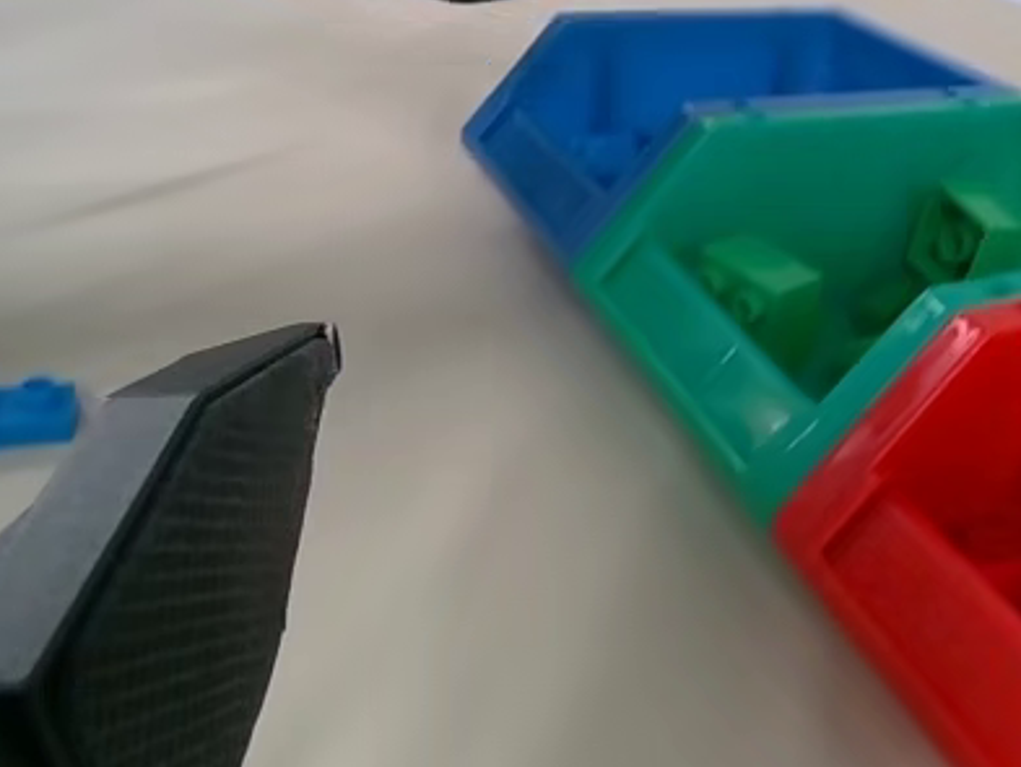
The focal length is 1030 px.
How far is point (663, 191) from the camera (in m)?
0.312
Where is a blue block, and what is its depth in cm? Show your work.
Location: (6, 409)
Edge pixels: (6, 385), (11, 447)
Size in pixels = sqrt((11 - 6)^2 + (447 - 385)^2) = 62 px
Actual size ≈ 1.7 cm
Distance from the camera = focal length * actual size / size in pixels = 1030 * 1.7 / 62 = 28.2 cm
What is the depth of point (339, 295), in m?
0.352
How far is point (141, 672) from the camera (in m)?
0.063
